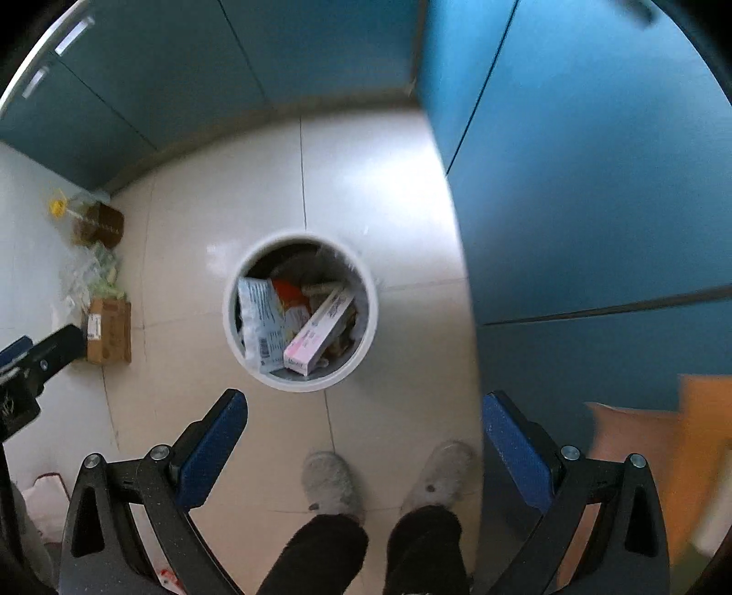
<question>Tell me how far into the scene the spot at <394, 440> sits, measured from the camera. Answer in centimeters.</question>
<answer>Approximately 62.0 centimeters.</answer>
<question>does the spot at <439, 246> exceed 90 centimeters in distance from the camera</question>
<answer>Nope</answer>
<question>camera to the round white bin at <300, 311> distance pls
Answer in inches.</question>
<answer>I'd say 19.9 inches.</answer>
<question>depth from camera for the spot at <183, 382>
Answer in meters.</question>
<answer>The depth is 0.658 meters.</answer>
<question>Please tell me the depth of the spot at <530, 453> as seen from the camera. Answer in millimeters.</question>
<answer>Close to 72 millimeters.</answer>
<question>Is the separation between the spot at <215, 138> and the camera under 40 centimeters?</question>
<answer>Nope</answer>
